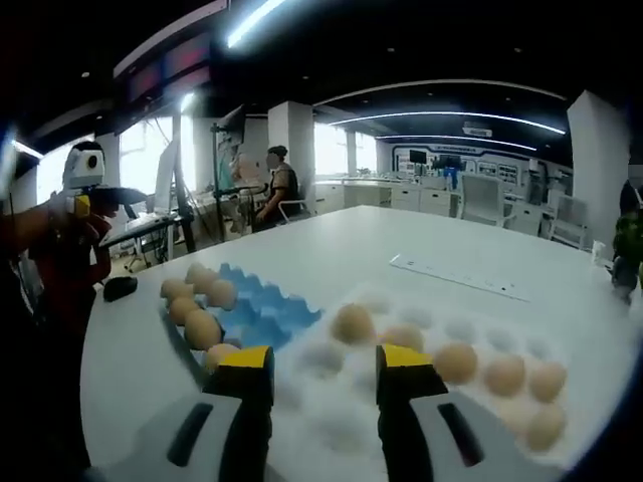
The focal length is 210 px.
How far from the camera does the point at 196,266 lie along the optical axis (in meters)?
0.30

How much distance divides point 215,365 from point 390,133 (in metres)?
7.03

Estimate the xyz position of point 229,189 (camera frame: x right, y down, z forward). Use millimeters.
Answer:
(-795, -492, 1599)

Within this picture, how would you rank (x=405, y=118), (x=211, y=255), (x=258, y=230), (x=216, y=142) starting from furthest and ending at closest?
(x=405, y=118) → (x=258, y=230) → (x=216, y=142) → (x=211, y=255)

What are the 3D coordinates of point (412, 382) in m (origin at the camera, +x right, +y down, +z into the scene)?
(0.033, 0.050, 0.062)

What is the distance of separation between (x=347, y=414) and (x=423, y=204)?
2581 mm

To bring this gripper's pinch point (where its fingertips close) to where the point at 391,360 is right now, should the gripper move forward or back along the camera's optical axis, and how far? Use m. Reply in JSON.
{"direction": "back", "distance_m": 0.048}

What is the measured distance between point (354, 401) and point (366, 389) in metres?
0.01

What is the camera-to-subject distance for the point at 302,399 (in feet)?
0.41

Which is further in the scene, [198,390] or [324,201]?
[324,201]

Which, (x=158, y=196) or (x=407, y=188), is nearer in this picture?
(x=158, y=196)

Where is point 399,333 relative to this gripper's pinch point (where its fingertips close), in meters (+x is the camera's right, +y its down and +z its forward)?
(0.054, 0.019, 0.038)

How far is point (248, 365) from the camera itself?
82 millimetres

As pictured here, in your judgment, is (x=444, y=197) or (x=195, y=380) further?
(x=444, y=197)

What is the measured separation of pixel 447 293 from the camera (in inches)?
11.44

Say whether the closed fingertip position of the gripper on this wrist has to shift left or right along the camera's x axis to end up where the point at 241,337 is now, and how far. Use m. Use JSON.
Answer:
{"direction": "left", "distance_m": 0.092}

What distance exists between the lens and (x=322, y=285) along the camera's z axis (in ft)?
1.12

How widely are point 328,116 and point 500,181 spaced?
190.96 inches

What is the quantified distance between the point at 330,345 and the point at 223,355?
95mm

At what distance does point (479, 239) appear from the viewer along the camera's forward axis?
20.66 inches

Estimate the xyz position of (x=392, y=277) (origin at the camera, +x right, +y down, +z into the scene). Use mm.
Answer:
(118, 52, 354)

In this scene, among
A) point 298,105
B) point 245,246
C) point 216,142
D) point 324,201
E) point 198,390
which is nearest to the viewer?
point 198,390

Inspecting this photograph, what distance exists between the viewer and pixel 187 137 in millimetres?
3273

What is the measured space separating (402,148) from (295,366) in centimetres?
693.1

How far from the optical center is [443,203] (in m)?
2.14

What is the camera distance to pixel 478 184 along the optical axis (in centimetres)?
137.1

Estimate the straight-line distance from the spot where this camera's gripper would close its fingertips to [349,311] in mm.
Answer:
66
